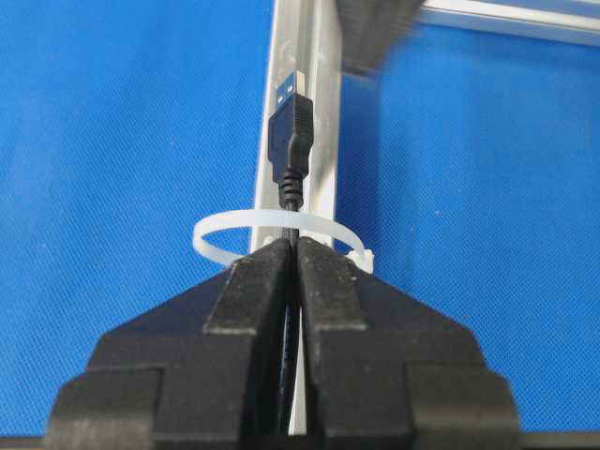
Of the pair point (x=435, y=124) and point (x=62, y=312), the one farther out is point (x=435, y=124).
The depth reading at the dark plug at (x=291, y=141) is 0.154 m.
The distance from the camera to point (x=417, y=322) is 0.099 m.
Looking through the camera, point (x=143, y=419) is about 0.079 m away.
